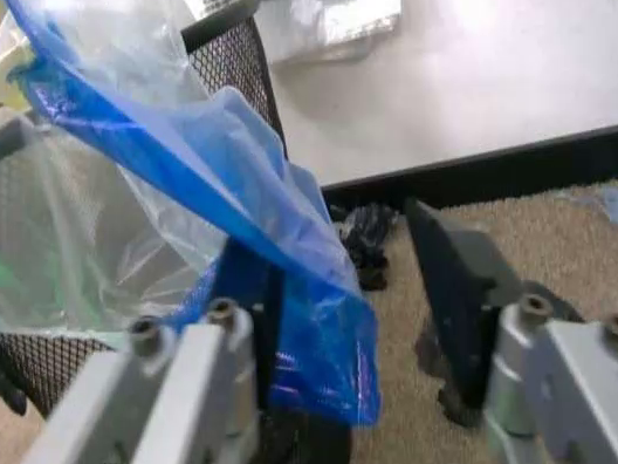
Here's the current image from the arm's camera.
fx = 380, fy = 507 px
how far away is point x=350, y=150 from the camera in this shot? ~52.5 cm
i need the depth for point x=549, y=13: ~38.3 cm
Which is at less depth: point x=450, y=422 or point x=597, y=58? point x=450, y=422
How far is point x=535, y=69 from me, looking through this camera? ~40.7 cm
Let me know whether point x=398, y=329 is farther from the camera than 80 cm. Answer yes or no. no
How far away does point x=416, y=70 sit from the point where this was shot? ~45.1 cm
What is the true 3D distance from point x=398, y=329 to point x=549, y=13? ~28.8 cm
